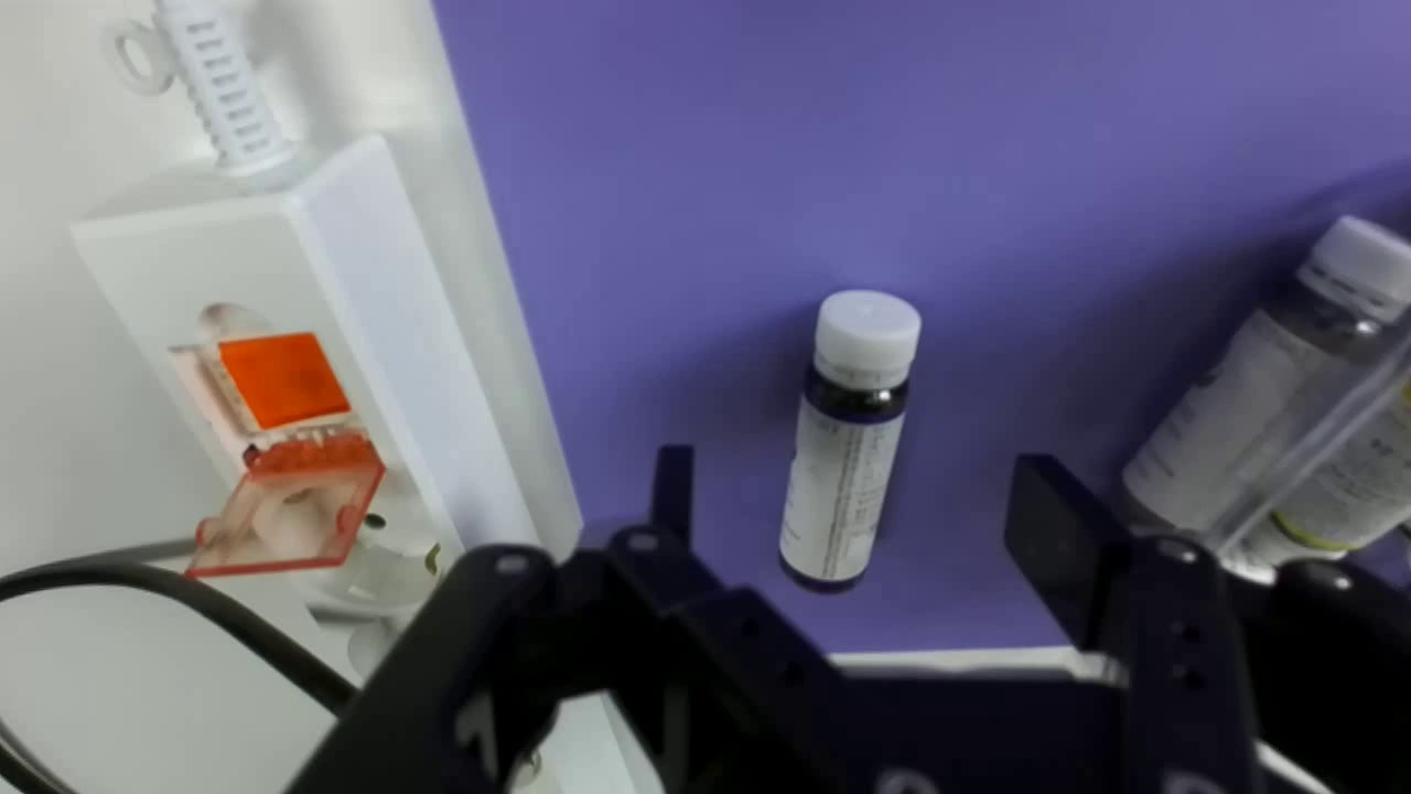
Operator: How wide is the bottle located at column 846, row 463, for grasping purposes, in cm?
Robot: Roughly 2.4 cm
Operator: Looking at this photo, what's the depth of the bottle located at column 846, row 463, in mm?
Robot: Roughly 192 mm
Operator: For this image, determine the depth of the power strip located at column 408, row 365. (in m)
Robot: Roughly 0.174 m
